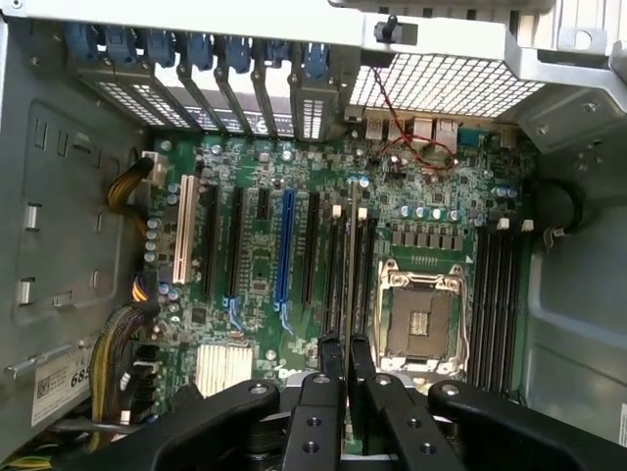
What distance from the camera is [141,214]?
0.312 meters

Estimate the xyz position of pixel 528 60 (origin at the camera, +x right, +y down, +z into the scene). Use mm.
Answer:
(108, -90, 190)

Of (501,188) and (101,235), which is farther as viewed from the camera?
(501,188)

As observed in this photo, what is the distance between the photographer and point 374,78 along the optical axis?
238mm

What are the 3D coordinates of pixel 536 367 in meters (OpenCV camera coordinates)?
(0.180, 0.103, 0.308)

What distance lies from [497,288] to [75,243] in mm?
316

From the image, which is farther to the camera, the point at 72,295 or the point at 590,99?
the point at 72,295

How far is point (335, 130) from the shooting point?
0.320m

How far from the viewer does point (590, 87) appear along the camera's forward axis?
0.193m

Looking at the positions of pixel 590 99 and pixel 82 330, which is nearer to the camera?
pixel 590 99

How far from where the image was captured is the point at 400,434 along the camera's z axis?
0.081 m

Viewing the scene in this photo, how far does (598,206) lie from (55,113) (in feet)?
1.111

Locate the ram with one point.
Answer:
(350,245)

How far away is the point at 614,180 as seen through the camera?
0.242m

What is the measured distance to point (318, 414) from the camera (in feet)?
0.295

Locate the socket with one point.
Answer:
(421, 319)

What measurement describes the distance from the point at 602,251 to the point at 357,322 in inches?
7.05

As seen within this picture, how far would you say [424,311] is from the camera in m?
0.322

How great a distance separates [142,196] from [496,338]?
0.316m
